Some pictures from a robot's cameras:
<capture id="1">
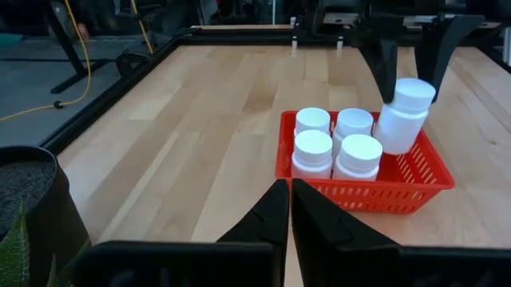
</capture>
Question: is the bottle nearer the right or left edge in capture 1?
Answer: right

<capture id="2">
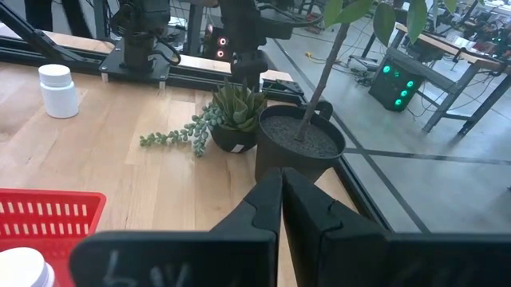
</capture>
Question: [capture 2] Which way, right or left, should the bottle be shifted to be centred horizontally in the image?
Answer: right

